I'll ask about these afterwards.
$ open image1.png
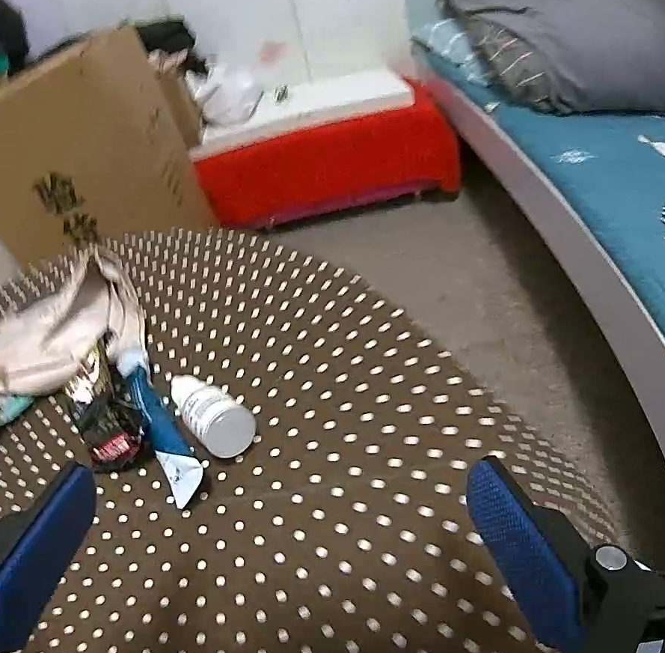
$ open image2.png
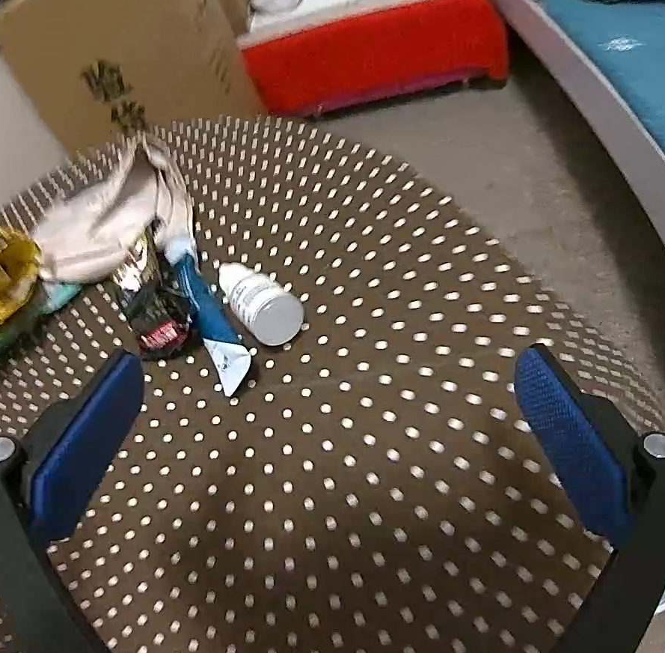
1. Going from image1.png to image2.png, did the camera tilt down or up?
down
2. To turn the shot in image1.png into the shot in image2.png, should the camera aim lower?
yes
